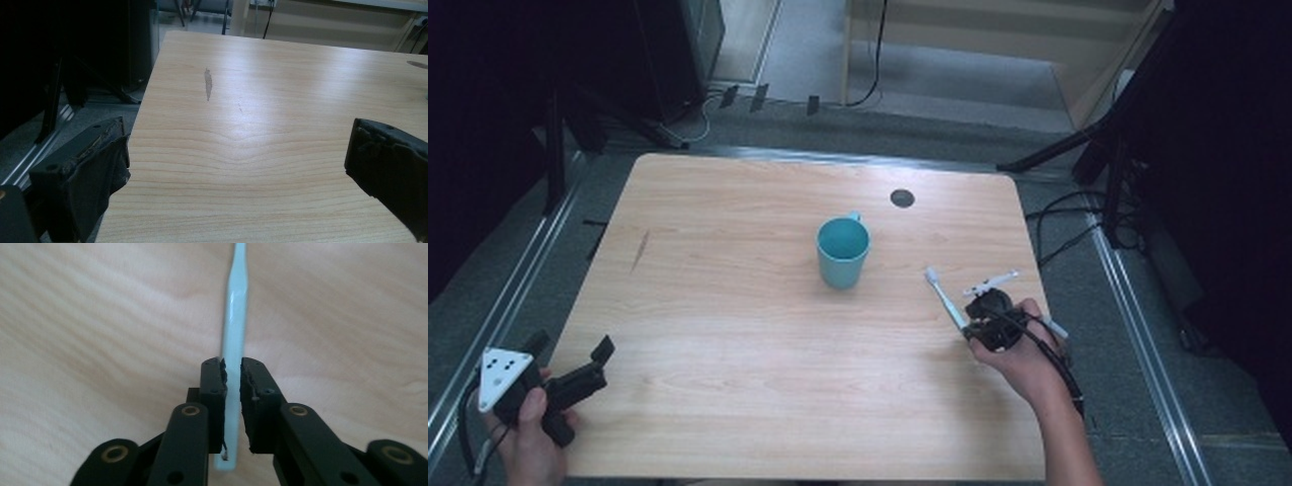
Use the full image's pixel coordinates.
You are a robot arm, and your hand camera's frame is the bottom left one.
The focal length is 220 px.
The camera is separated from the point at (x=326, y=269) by 13.9 centimeters.
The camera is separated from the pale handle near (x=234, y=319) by 12.6 centimeters.
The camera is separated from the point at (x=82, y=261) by 12.4 centimeters.
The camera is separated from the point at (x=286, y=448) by 7.0 centimeters.
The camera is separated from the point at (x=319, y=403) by 13.3 centimeters.
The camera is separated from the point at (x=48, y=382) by 11.8 centimeters.
